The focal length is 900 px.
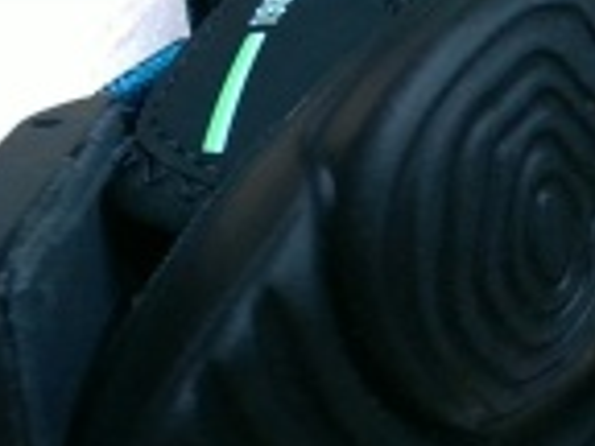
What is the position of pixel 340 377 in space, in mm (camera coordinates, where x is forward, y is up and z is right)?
(73, -12, 4)

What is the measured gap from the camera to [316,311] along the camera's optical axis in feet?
0.230

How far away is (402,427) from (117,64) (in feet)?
0.343

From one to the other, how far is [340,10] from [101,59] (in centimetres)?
7.4

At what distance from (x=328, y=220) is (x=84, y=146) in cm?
3.2

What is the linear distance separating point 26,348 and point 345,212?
2.7 cm

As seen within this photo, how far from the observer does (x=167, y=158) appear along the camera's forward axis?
9.4cm

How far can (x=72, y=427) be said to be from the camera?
78 millimetres

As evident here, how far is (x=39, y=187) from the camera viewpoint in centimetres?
8.2

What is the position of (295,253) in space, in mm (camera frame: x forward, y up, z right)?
(68, -2, 0)

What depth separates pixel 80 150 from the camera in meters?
0.089

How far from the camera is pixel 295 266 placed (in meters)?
0.068

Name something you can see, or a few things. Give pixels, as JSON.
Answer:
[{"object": "black sandal", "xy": [473, 200]}]

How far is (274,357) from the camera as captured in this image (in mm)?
69

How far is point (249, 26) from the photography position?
0.097m
